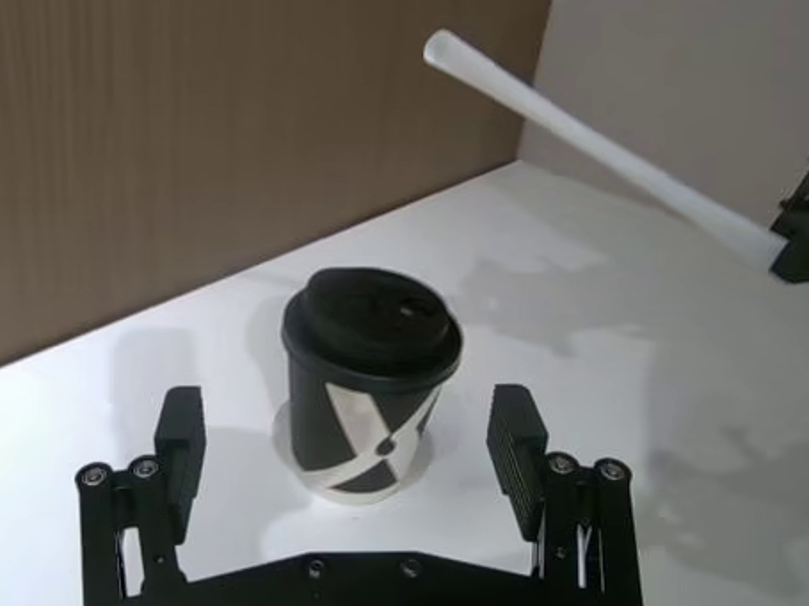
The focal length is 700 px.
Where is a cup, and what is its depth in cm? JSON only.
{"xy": [372, 342], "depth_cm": 31.0}
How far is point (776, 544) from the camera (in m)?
0.351
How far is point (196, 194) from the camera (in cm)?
49.1
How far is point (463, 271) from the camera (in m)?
0.568
